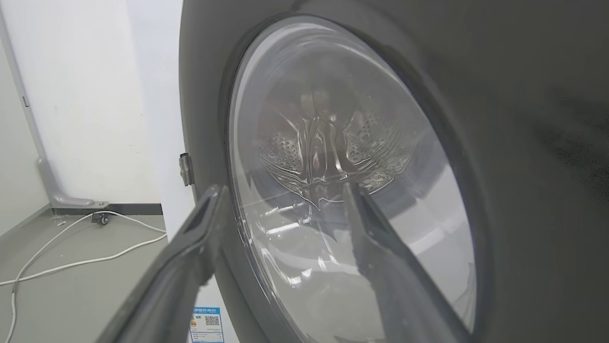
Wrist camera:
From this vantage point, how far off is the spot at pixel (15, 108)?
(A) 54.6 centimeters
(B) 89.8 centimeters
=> (B) 89.8 centimeters
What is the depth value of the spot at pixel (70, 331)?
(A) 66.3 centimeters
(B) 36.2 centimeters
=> (A) 66.3 centimeters
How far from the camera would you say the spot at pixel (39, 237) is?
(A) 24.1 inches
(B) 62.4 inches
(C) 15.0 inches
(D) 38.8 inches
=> (D) 38.8 inches
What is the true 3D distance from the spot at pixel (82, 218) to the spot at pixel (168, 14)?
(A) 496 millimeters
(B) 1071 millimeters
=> (B) 1071 millimeters
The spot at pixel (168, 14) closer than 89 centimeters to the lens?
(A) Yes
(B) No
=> (A) Yes
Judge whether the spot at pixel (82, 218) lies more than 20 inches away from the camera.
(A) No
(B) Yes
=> (B) Yes
